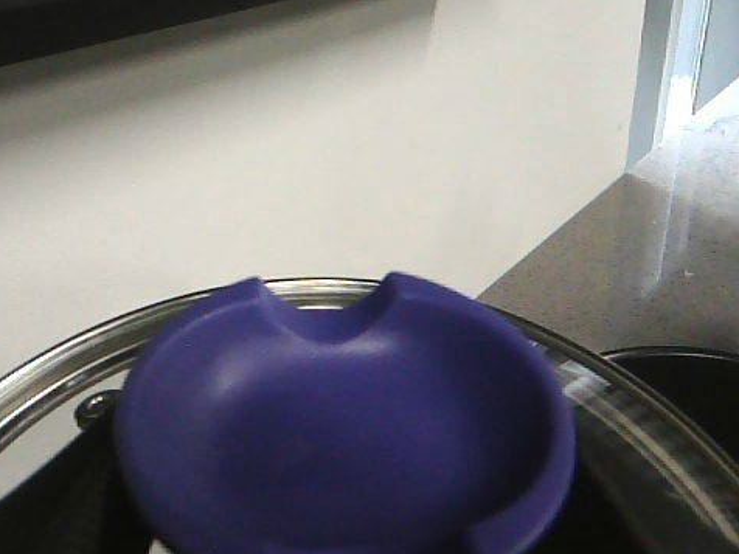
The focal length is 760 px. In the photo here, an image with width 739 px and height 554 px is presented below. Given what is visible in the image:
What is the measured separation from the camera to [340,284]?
0.629 ft

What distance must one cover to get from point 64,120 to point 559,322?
1.447ft

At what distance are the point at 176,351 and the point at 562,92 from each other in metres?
0.649

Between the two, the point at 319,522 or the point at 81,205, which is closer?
the point at 319,522

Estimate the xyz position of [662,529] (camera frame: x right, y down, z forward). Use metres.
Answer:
(0.032, 0.027, 0.086)

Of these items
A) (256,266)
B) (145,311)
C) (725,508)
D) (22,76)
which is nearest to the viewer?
(725,508)

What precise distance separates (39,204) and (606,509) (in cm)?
27.8

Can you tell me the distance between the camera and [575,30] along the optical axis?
67.8 cm

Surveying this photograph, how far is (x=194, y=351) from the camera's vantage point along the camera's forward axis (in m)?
0.110

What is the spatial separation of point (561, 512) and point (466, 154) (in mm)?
500

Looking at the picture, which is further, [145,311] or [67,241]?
[67,241]

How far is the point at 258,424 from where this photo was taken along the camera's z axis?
0.348ft

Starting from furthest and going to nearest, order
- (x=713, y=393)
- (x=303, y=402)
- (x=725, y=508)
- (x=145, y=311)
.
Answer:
(x=713, y=393) > (x=145, y=311) > (x=725, y=508) > (x=303, y=402)

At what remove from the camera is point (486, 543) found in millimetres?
85

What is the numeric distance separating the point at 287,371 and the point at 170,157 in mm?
270

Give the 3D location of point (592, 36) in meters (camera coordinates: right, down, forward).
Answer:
(0.208, -0.225, 0.713)

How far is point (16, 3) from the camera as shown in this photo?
0.214 metres

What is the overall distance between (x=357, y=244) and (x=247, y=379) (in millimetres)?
397

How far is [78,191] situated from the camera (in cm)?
32.5

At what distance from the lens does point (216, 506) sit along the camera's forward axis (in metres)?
0.095

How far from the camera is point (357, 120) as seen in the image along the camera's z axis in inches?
18.41

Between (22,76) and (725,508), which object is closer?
(725,508)

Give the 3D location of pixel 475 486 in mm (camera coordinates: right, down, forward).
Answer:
(13, 26, 100)
